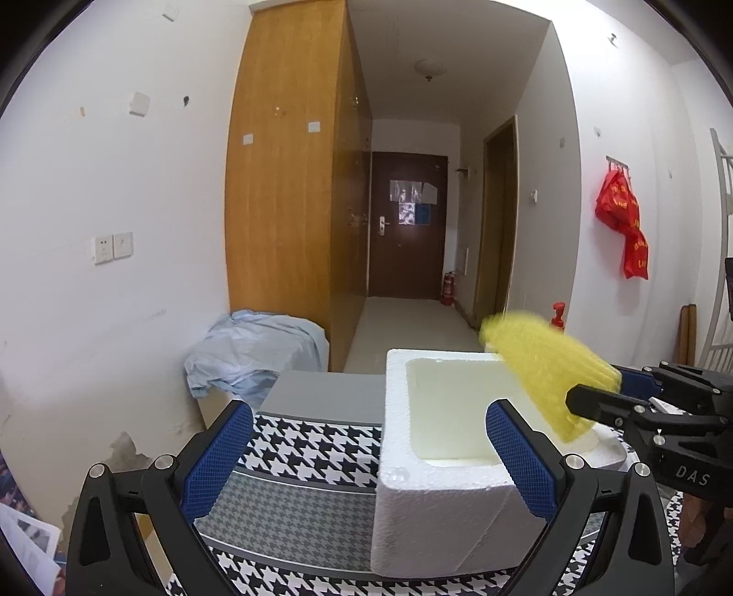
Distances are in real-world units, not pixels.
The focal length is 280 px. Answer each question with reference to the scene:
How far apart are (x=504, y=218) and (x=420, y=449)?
2568 mm

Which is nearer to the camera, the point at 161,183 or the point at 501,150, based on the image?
the point at 161,183

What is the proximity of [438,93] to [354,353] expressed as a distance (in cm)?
282.5

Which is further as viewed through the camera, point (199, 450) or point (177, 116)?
point (177, 116)

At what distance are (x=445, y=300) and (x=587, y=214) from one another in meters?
2.663

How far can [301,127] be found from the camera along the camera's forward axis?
3.699ft

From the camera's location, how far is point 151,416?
31.85 inches

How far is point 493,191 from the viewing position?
2.382m

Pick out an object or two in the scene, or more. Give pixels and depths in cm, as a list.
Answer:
- tall wooden wardrobe [292,183]: 122.8 cm
- dark door [408,229]: 366.0 cm

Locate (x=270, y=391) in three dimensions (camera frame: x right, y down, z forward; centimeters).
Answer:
(-17.7, 13.2, 47.9)

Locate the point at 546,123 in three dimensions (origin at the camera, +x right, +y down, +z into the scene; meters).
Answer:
(1.117, -1.231, 1.185)

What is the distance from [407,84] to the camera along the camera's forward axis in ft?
6.951

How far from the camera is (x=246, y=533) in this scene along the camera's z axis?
212mm

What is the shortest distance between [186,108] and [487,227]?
103.81 inches

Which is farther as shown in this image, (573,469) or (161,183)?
(161,183)

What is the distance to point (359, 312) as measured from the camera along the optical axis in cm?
299.1

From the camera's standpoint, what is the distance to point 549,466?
0.063 m

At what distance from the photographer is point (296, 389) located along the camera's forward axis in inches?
19.45
